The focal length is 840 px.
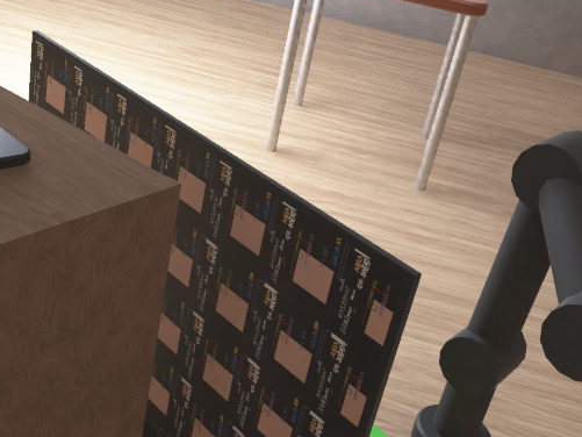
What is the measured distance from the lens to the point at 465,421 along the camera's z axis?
1179 millimetres

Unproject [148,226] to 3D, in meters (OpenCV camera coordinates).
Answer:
(-0.098, 0.005, 0.571)

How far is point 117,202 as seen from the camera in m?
0.538

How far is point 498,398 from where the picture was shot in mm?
1374

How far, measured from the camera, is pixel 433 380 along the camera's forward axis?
1.379 metres

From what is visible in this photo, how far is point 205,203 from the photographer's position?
825 mm

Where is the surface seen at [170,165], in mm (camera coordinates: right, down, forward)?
(-123, -54, 854)

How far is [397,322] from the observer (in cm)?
67.7

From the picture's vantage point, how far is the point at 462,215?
1.983 metres

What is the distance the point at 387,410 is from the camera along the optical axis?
1285mm

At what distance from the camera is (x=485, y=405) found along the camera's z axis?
117.1 cm

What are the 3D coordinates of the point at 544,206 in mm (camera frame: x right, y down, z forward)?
(293, -14, 990)
